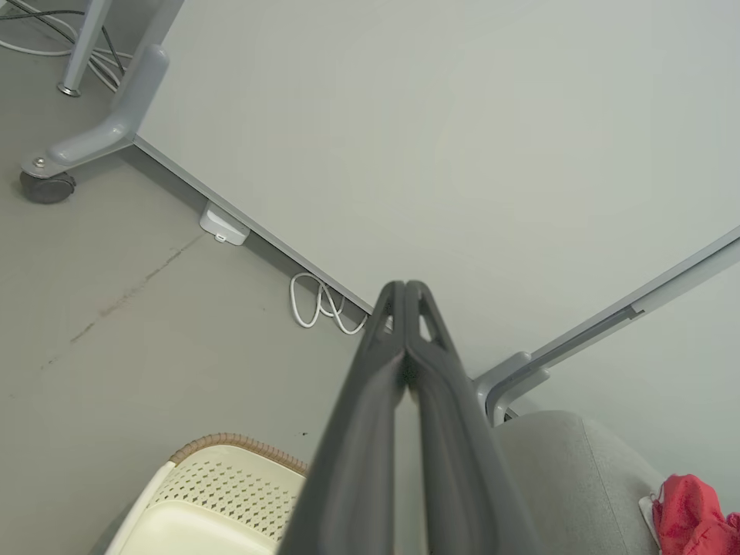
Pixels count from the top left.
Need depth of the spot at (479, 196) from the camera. 68.4 centimetres
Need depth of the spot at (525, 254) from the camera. 73.8 centimetres
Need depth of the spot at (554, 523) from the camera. 50.7 centimetres
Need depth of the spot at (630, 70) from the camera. 52.7 centimetres
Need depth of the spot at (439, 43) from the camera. 55.8 centimetres
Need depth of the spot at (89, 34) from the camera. 73.2 centimetres
